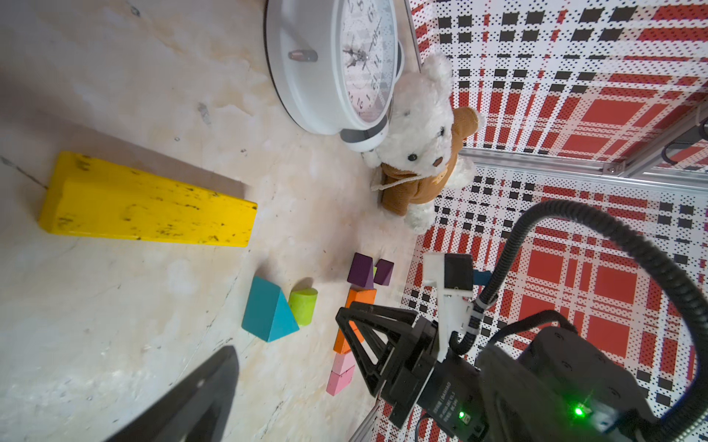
How far must the fingertips go to be at the teddy bear at (421, 125)? In mm, please. No need to be exact. 249
Tell me whether the alarm clock at (329, 65) is left or right of the end effector. left
How far ahead of the fingertips is the alarm clock at (329, 65), measured along the gripper's pointing direction? In mm, please. No need to be exact. 119
